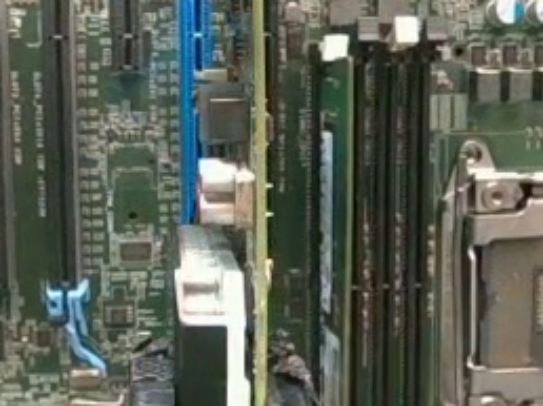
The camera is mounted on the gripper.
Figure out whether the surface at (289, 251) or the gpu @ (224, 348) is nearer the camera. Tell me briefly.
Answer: The nearer one is the gpu @ (224, 348).
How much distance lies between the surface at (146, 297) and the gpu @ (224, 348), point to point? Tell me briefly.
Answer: Just about 0.138 meters.
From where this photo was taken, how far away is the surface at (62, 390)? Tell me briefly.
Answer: Roughly 0.262 meters.
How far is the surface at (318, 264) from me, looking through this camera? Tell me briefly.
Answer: It's about 0.263 meters away.
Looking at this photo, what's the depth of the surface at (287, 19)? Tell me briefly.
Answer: Around 0.251 meters.
